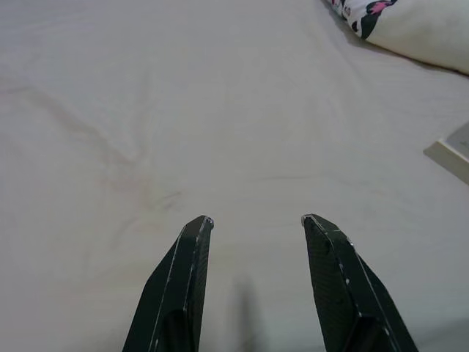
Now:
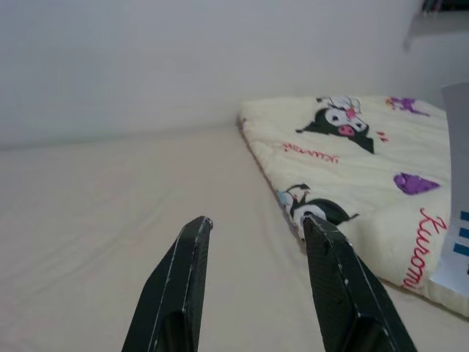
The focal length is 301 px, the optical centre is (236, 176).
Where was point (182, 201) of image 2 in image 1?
out of view
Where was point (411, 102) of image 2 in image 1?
out of view
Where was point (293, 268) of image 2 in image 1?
[338, 50]
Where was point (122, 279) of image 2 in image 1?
[123, 46]
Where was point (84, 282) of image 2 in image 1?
[79, 45]
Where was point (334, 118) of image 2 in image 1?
out of view
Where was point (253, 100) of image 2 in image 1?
out of view
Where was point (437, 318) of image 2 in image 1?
out of view
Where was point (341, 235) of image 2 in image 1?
on the gripper
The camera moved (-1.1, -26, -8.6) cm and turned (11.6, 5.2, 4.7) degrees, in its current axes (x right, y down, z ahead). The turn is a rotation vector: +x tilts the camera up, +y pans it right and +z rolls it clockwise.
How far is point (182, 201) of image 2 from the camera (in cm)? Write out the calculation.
Same point in image 1: out of view, so can't triangulate
Depth: about 67.9 cm
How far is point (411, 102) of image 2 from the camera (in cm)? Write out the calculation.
Same point in image 1: out of view, so can't triangulate
Depth: about 95.0 cm
